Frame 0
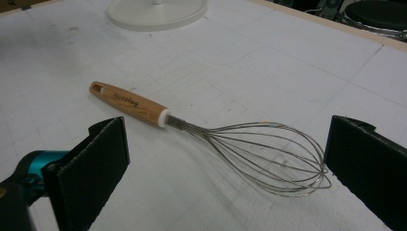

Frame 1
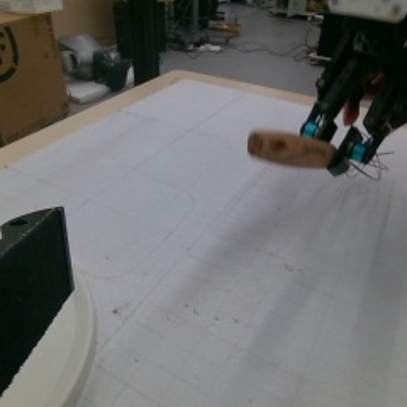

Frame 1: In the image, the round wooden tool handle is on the right.
